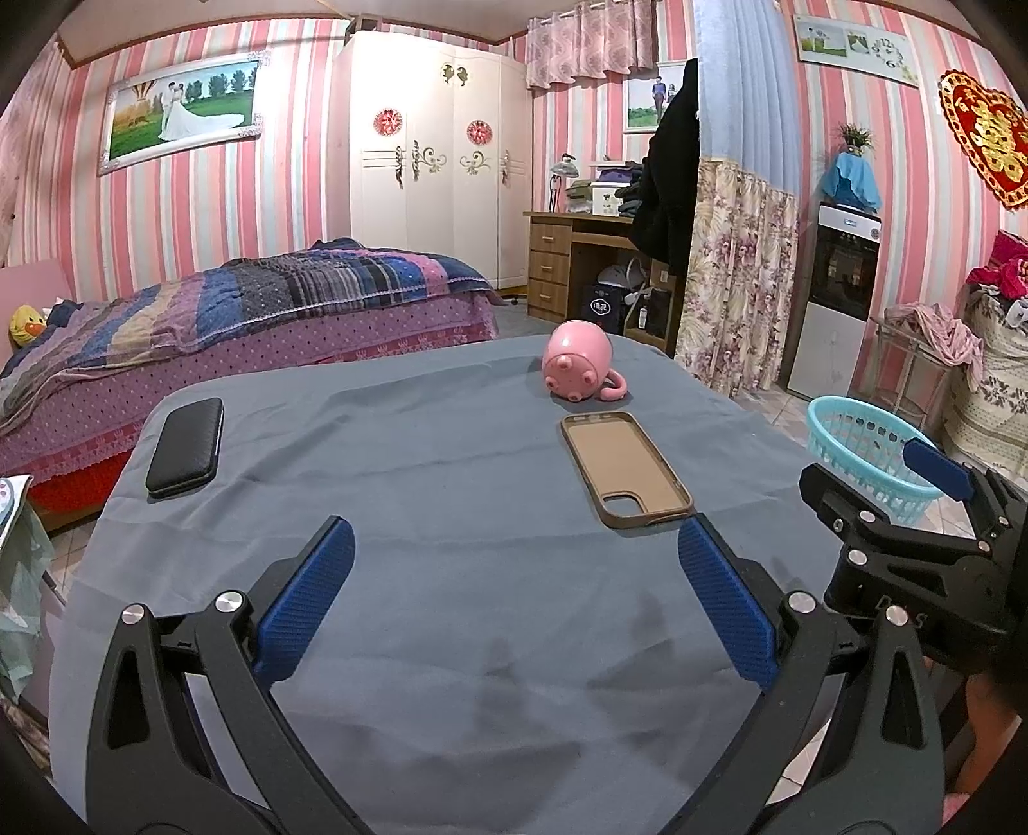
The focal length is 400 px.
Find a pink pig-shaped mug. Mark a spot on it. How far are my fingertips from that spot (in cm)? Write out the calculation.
Where the fingertips would meet: pixel (513, 512), depth ≈ 13.1 cm
Pink pig-shaped mug: pixel (576, 358), depth ≈ 40.9 cm
Forward = object depth − fingertip depth = 40.9 − 13.1 = 27.8 cm
Right of the fingertips ≈ 6.6 cm
Down from the fingertips ≈ -8.7 cm
Distance = √(forward² + right² + down²) = √(27.8² + 6.6² + (-8.7)²) = 29.9 cm
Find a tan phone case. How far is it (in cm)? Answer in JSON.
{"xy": [619, 462], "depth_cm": 32.9}
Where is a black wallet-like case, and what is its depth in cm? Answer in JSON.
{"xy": [184, 462], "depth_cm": 27.4}
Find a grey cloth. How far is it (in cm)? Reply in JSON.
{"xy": [512, 662], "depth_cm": 17.3}
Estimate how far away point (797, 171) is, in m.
1.180
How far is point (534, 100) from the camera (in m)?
2.635
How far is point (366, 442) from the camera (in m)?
0.347
